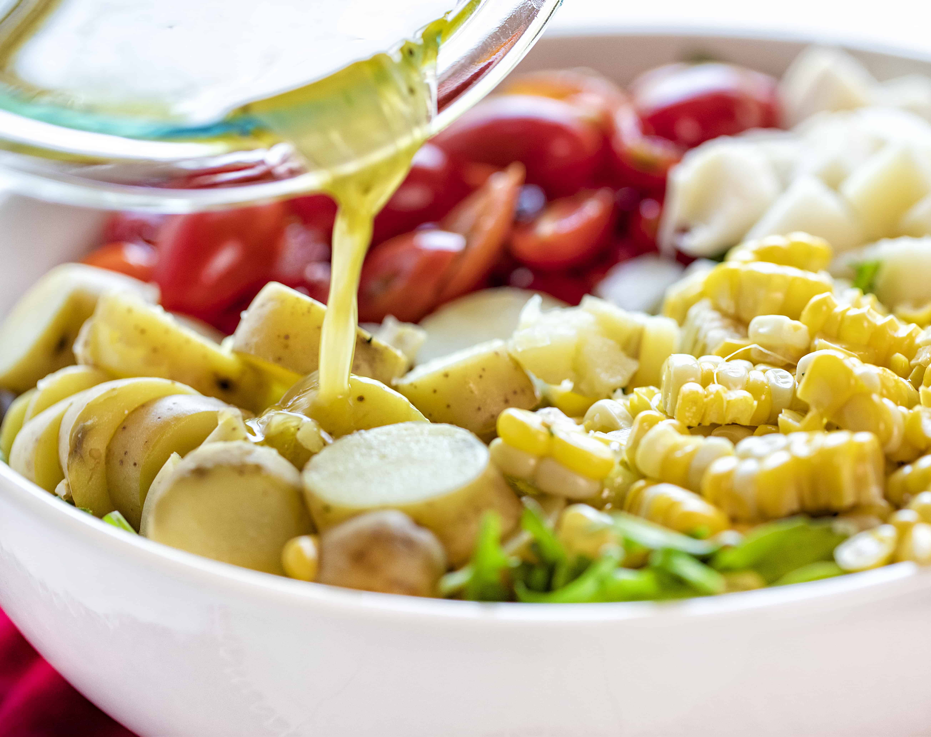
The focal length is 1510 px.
- the red tomato at column 530, row 140 - width: 2.1 cm.
- depth order the red tomato at column 530, row 140 vs the peeled potato chunk at column 411, row 482 - farther: The red tomato.
- d(the peeled potato chunk at column 411, row 482, the red tomato at column 530, row 140): 17.2 cm.
- the red tomato at column 530, row 140 length: 3.8 cm.
